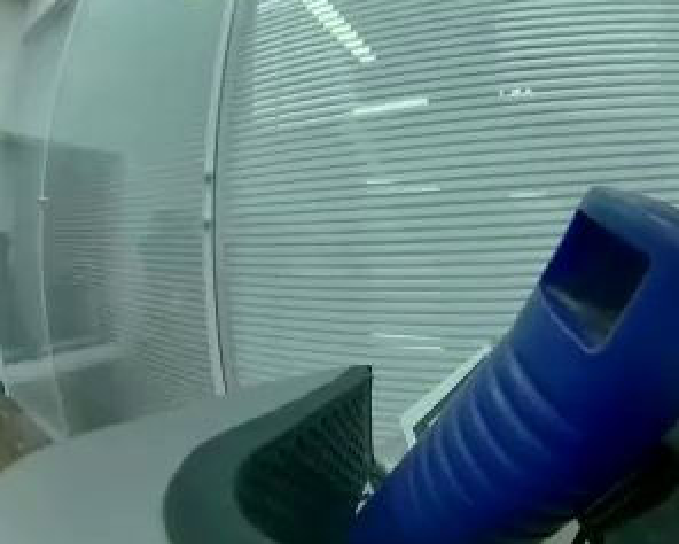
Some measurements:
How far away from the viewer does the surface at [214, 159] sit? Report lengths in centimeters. 86.8
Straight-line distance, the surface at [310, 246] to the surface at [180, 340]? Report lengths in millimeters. 516
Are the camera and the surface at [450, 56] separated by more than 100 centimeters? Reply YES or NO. NO
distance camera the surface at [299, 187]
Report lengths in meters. 0.760
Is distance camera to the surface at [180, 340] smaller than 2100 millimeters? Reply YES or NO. YES
